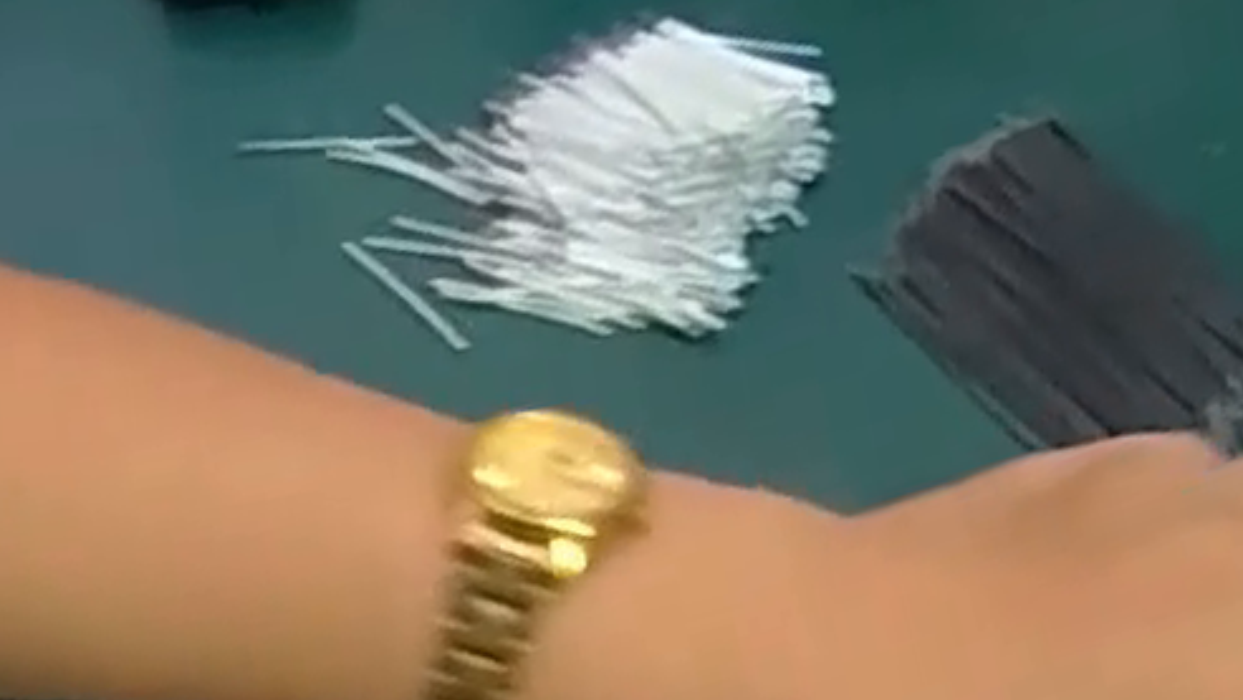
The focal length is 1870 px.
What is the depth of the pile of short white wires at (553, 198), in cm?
42.9
